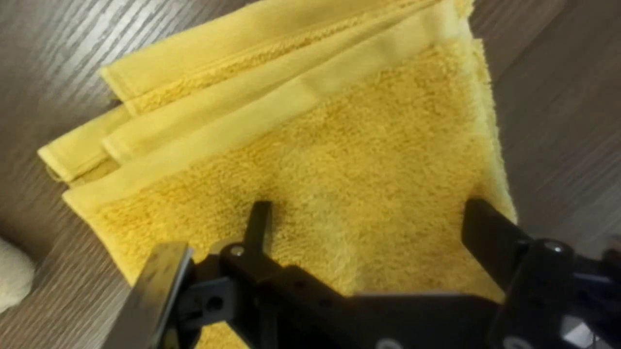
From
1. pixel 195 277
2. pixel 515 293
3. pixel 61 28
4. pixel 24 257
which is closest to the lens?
pixel 515 293

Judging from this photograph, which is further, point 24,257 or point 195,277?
point 24,257

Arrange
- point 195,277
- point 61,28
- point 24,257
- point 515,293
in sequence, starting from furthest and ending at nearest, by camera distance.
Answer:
point 24,257 > point 61,28 > point 195,277 > point 515,293

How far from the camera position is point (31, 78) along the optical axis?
0.147m

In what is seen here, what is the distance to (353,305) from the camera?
0.084 m

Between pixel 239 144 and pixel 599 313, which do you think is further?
pixel 239 144

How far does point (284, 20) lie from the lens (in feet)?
0.467

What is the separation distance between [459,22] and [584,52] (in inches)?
2.69

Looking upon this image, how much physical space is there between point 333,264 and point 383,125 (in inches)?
2.67

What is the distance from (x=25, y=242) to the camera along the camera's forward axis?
174 millimetres

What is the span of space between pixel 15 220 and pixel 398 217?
0.180 meters

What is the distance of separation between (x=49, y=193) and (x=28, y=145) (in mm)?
23

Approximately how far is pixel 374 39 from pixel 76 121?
13.1 cm

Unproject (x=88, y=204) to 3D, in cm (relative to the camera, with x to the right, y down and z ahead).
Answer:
(-9.4, 1.2, 15.0)

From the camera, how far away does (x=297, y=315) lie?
8.6cm

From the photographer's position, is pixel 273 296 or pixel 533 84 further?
pixel 533 84

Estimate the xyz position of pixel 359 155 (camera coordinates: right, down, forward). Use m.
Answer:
(0.021, -0.009, 0.154)

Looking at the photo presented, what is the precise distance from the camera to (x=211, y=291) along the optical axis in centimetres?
10.5

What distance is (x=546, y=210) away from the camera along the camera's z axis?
0.617ft

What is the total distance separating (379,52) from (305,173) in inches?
2.27

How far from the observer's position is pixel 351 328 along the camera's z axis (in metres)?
0.075

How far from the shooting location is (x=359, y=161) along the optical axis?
154 mm

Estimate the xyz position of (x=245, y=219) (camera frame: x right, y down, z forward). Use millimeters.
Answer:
(-29, 20, 158)
